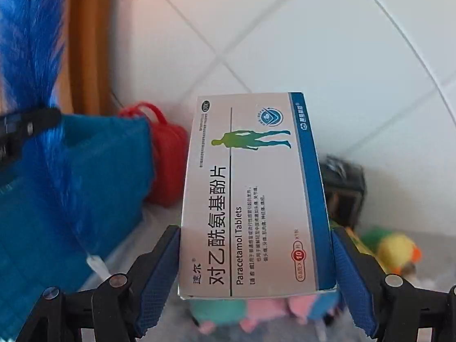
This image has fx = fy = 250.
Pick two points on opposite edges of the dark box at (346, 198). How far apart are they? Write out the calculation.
True span ≈ 18.8 cm
Opposite edges: (339, 157), (352, 229)
Span in the image = sqrt((352 - 339)^2 + (229 - 157)^2) = 73 px
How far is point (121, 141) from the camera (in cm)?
46.5
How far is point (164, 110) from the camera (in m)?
0.786
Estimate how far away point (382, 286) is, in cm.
6.9
